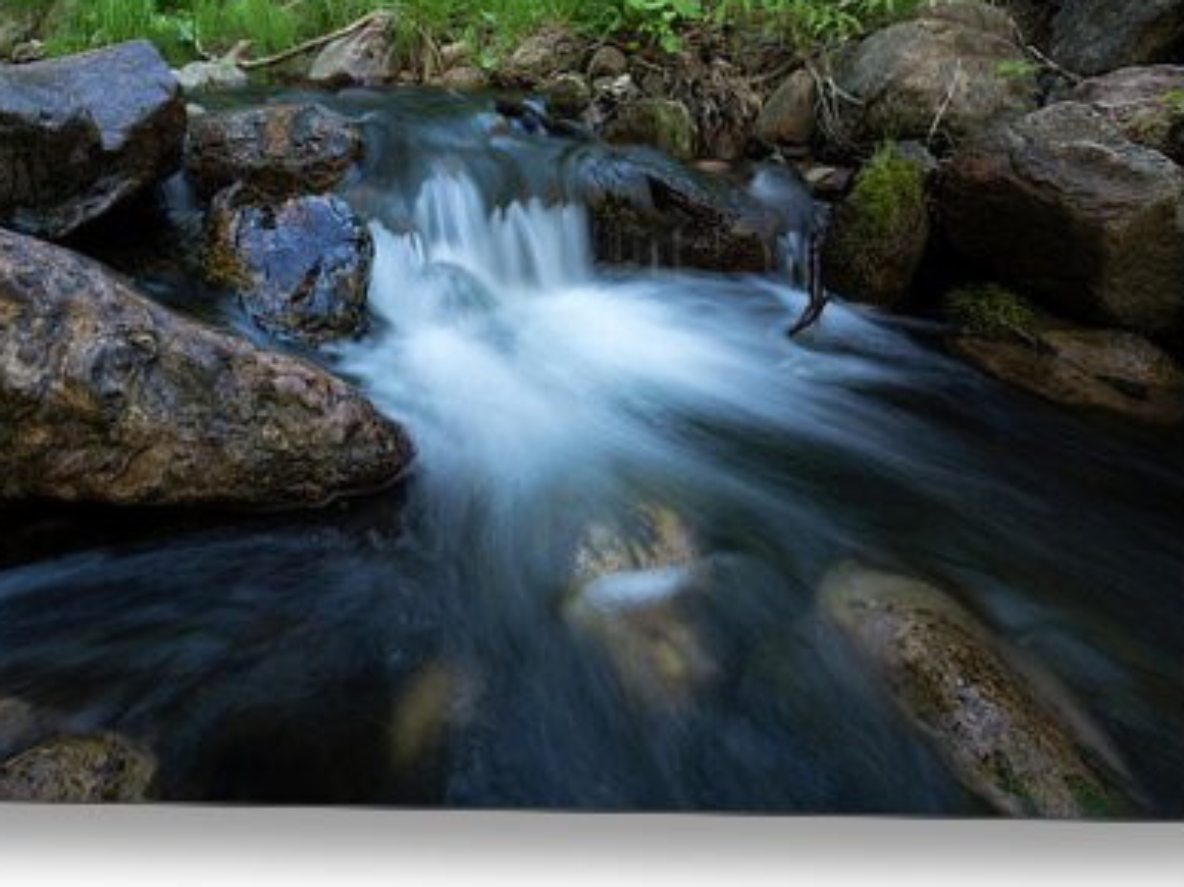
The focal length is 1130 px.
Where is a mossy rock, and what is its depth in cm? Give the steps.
Position in the image: (879, 230)
Edges: (861, 301), (894, 151)
Span in the image = √((894 − 861)² + (301 − 151)²) = 154 px
Actual span ≈ 30.1 cm
Depth = focal length × actual span / span in the image = 1130 × 30.1 / 154 = 220.9 cm
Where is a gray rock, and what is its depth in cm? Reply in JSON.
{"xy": [1075, 218], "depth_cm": 210.4}
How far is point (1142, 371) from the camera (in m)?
1.99
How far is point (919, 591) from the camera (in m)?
1.85
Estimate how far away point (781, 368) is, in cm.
220.6
